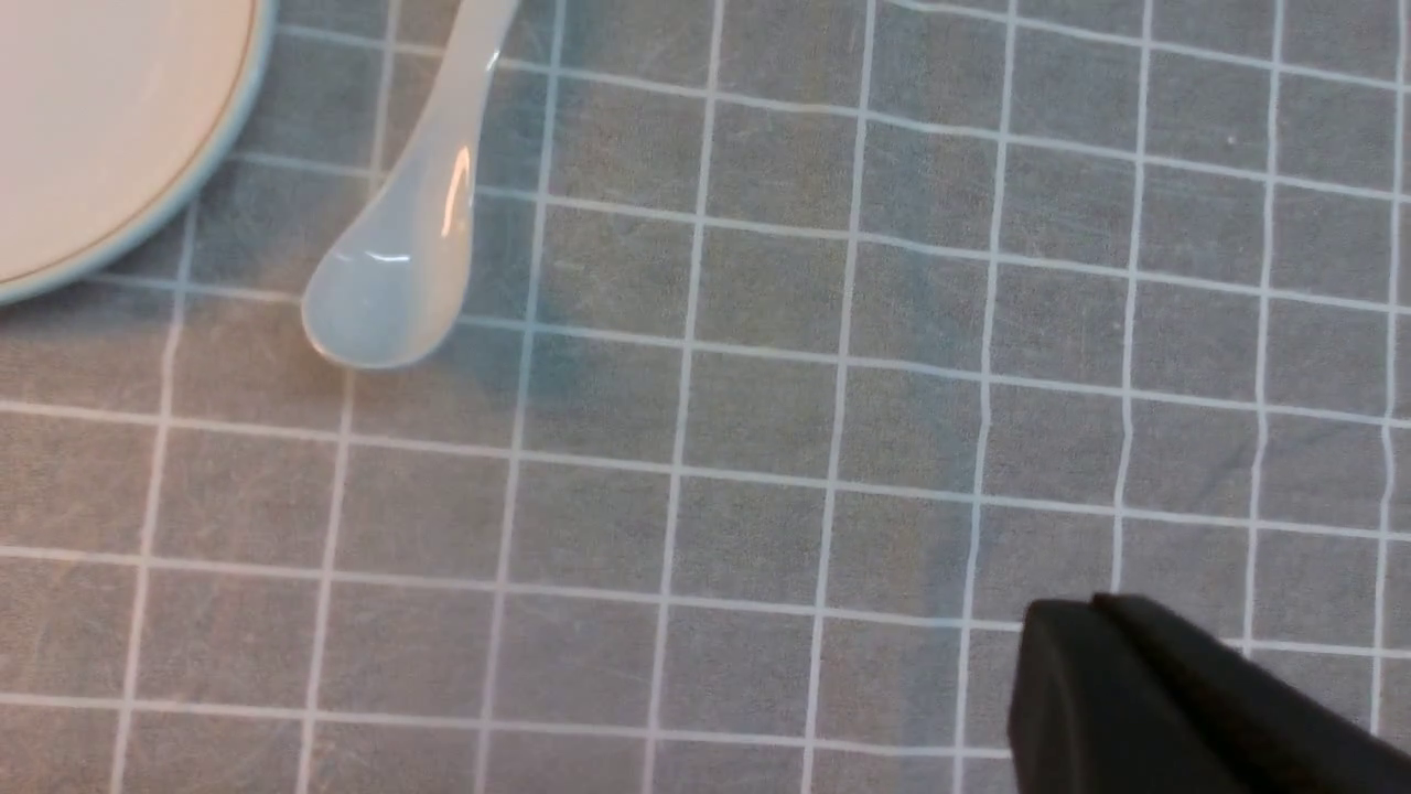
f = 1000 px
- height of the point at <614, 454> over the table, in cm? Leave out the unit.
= 0.0
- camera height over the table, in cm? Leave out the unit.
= 30.2
